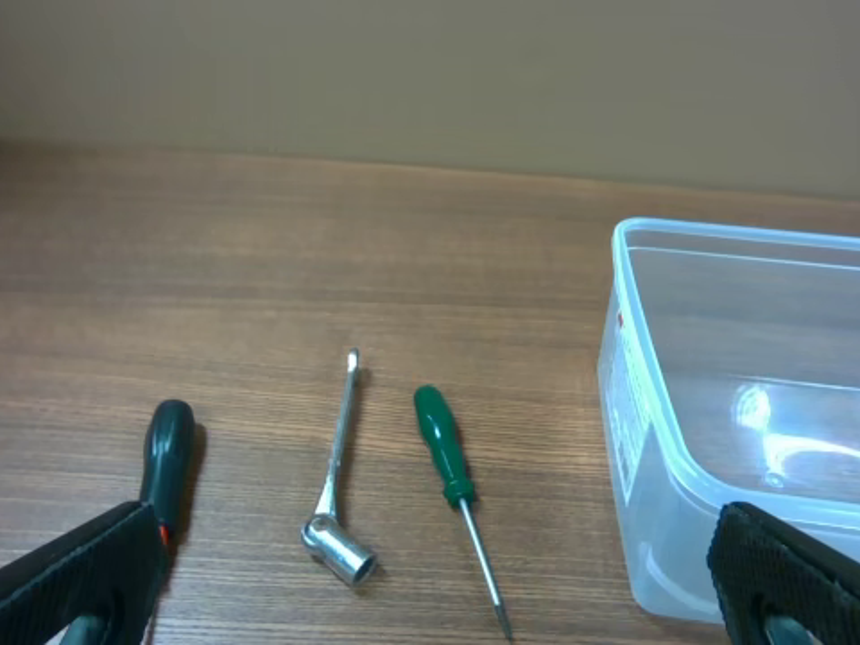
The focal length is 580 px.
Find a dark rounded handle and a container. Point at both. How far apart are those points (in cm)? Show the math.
Dark rounded handle: pixel (172, 423), depth ≈ 28.5 cm
Container: pixel (808, 350), depth ≈ 33.2 cm
Gap in the image plane ≈ 34.5 cm
Depth gap = 33.2 - 28.5 = 4.7 cm
Straight-line distance = √(gap in the image plane² + depth gap²) = √(34.5² + 4.7²) = 34.8 cm
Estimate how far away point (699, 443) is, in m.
0.32
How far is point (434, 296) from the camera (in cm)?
42.1
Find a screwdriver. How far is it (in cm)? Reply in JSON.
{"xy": [434, 414], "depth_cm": 31.0}
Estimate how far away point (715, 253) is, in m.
0.30
